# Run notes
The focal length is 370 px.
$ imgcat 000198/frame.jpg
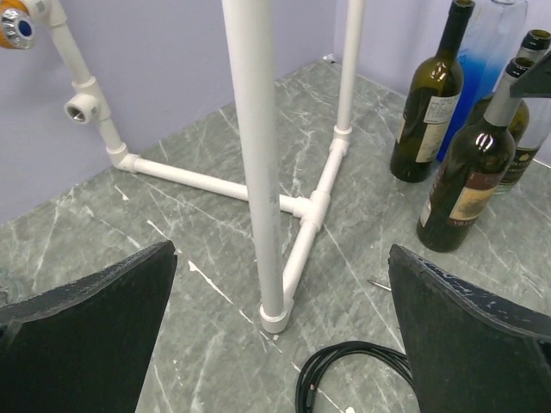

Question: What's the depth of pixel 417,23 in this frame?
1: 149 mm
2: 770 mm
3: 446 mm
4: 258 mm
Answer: 2: 770 mm

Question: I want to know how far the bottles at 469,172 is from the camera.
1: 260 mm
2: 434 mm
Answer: 2: 434 mm

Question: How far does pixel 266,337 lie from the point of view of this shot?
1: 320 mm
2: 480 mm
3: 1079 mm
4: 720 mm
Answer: 2: 480 mm

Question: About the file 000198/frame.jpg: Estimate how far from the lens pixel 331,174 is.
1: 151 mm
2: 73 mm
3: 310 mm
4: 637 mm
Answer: 4: 637 mm

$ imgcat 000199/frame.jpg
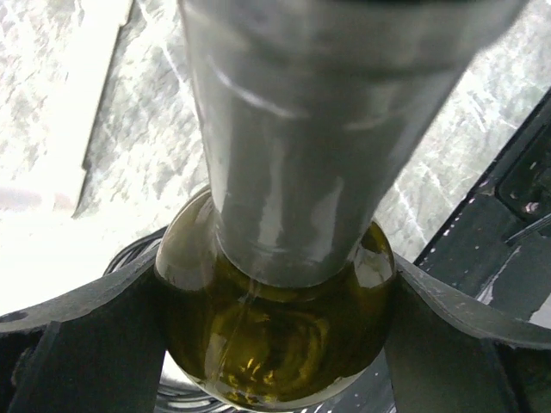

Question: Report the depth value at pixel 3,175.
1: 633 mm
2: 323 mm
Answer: 2: 323 mm

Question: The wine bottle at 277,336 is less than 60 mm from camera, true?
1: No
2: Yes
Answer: 1: No

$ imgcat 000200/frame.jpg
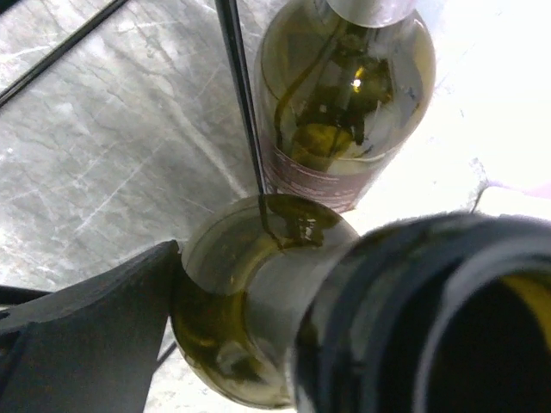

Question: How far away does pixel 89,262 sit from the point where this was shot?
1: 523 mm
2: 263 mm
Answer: 2: 263 mm

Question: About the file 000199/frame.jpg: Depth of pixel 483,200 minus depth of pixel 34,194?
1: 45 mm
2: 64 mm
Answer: 2: 64 mm

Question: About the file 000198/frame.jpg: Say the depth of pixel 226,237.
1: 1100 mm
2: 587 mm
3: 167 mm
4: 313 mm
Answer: 2: 587 mm

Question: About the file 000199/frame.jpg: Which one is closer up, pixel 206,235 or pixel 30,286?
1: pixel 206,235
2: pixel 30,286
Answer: 1: pixel 206,235

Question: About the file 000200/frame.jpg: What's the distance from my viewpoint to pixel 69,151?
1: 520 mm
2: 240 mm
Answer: 2: 240 mm

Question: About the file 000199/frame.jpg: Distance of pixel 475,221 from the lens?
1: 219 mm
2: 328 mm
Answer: 2: 328 mm

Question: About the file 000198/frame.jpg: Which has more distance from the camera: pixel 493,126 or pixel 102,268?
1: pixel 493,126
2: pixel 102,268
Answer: 2: pixel 102,268

